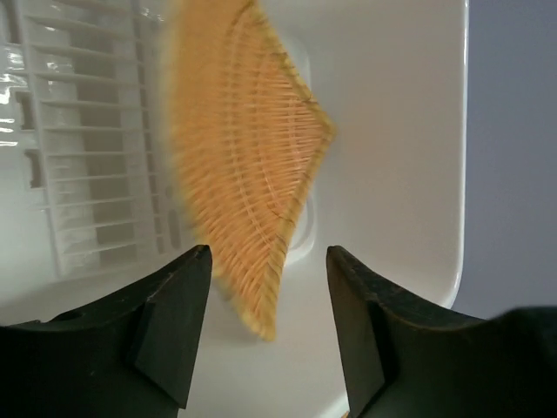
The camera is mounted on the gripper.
Find the distance between the point at <258, 388> and the camera.
(1) 4.1 inches
(2) 25.7 inches
(3) 7.6 inches
(4) 13.9 inches
=> 3
Distance of the point at <317, 303> from camera < 20 inches?
(1) Yes
(2) No
=> 1
How far from the camera would you say the point at <73, 89> is?
(1) 7.9 inches
(2) 35.8 inches
(3) 16.8 inches
(4) 76.0 inches
=> 1
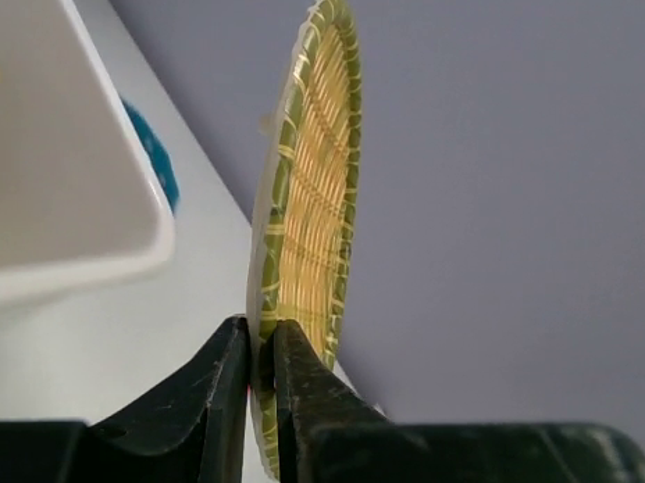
Find the distance between the point at <490, 208> and the camera.
(1) 12.5 inches
(2) 25.2 inches
=> 2
Distance of the point at <15, 36> from camera < 20 inches?
(1) Yes
(2) No
=> 1
How far from the camera would you say the point at <271, 331> is?
(1) 5.4 inches
(2) 10.4 inches
=> 1
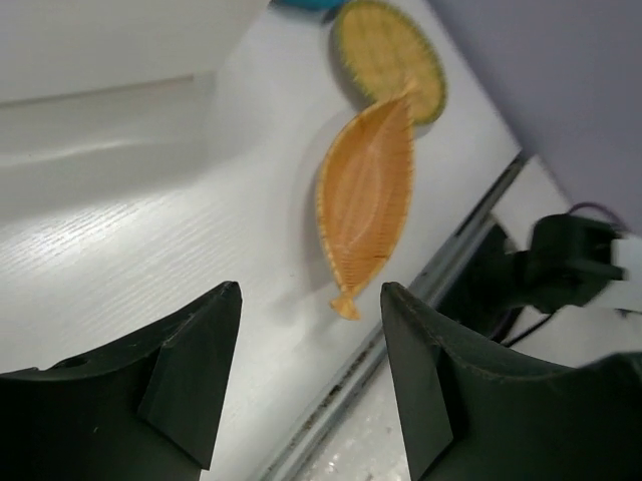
Find the distance between the point at <516, 125> and the camera.
(1) 116.4 inches
(2) 53.7 inches
(3) 24.8 inches
=> 3
Distance of the point at <13, 145> from camera < 5 inches?
(1) Yes
(2) No
=> 2
How far from the camera would you say the point at <588, 309> is?
(1) 38.1 inches
(2) 23.8 inches
=> 2
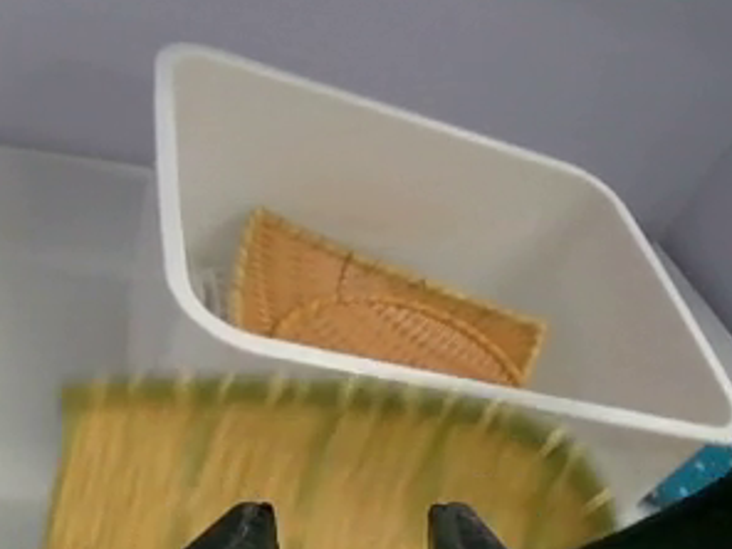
Find the distance between the point at <621, 164> and the camera.
(1) 77.9 inches
(2) 40.2 inches
=> 2
Distance of the point at <21, 478> from camera < 15 inches?
(1) No
(2) Yes
=> 1
How far from the camera would you say the point at <246, 255> is?
(1) 25.4 inches
(2) 42.6 inches
=> 1
